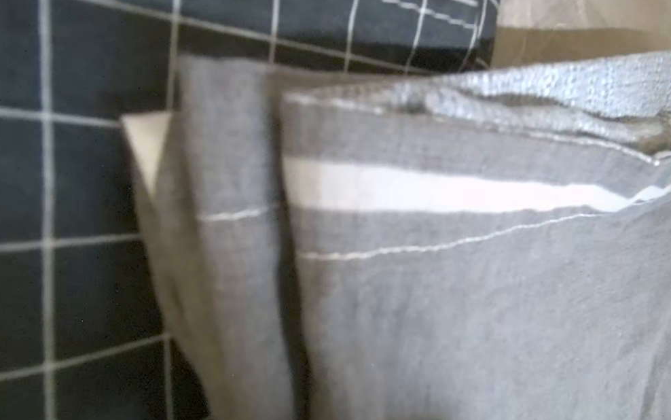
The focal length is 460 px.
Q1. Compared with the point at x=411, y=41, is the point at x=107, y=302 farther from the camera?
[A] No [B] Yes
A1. [A]

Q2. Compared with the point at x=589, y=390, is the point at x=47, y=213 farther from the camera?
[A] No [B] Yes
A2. [A]

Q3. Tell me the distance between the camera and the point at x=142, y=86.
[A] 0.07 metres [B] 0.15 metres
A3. [A]

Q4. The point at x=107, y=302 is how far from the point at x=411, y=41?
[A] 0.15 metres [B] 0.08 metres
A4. [B]

